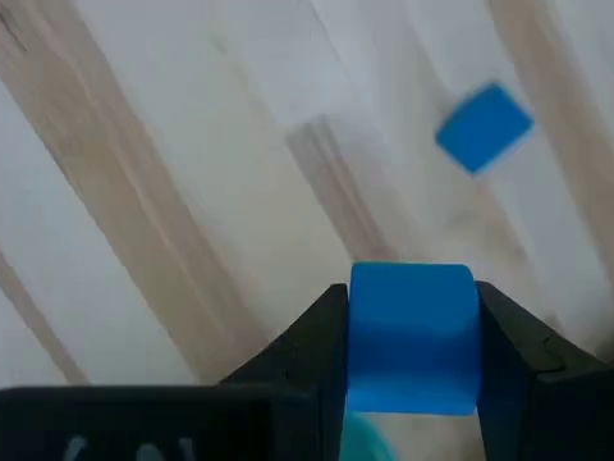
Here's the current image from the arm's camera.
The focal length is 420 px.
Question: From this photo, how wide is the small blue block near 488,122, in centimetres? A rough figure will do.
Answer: 4 cm

